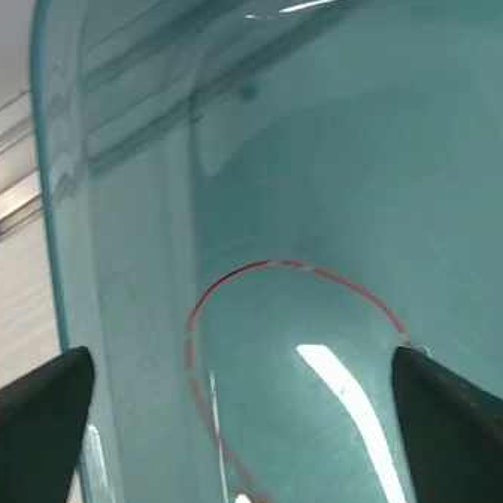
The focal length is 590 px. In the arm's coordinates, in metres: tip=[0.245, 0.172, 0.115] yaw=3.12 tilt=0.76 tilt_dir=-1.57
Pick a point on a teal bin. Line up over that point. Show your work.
Teal bin: at (335, 145)
Going straight down, the gripper lands at: (249, 299)
Error right in the picture: about 0.036 m
Error up in the picture: about 0.066 m
Picture right, in the arm's axes = (cos(yaw), sin(yaw)) = (cos(3.12), sin(3.12)) = (-1.000, 0.022)
Picture up, in the arm's axes = (-sin(yaw), cos(yaw)) = (-0.022, -1.000)
Move = error right * picture right + error up * picture up = 0.036 * (-1.000, 0.022) + 0.066 * (-0.022, -1.000) = (-0.037, -0.065) m
Target = tip + move = (0.245, 0.172) + (-0.037, -0.065) = (0.208, 0.107) m
Length of the move = sqrt((-0.037)^2 + (-0.065)^2) = 0.075 m
Lined up before moving (within 0.02 m)? 0.075 >= 0.02, so no
